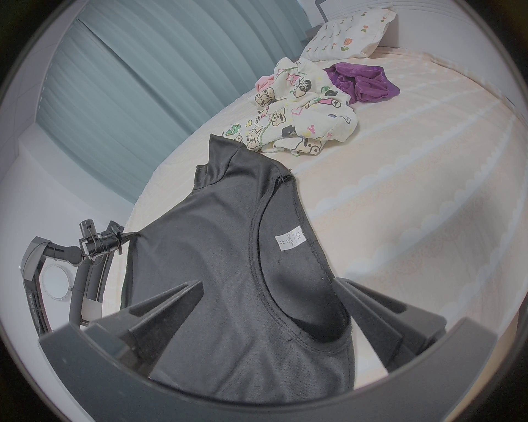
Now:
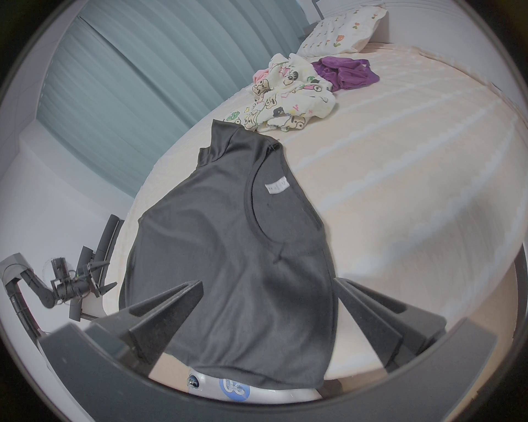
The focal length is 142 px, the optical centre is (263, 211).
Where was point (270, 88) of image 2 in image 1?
[276, 98]
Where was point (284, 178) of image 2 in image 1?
[298, 228]
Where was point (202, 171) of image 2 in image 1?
[198, 197]
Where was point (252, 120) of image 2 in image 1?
[256, 139]
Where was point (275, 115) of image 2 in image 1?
[284, 136]
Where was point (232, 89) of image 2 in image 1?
[232, 95]
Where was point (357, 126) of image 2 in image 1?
[386, 158]
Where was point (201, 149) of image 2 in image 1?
[198, 167]
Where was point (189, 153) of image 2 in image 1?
[187, 167]
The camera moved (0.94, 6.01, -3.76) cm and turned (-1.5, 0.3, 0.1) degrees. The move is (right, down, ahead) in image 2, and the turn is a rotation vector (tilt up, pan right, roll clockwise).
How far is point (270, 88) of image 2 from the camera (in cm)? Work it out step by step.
Match in image 1: (276, 98)
Lens distortion: too large to triangulate
Depth by eye ~ 29.8 cm
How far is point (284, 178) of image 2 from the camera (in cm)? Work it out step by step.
Match in image 1: (298, 228)
Lens distortion: small
Corrected for the turn = (298, 228) rotated by (1.5, -0.3, -0.1) degrees = (297, 224)
Disparity in y = 224 - 178 = 46 px
Pixels from centre = 224 - 211 = 13 px
Depth = (focal length * move down - pixels from centre * move ahead) / disparity = (142 * 6.01 - 13 * (-3.76)) / 46 = (853.42 - (-48.88)) / 46 = 902.3 / 46 = 19.6 cm
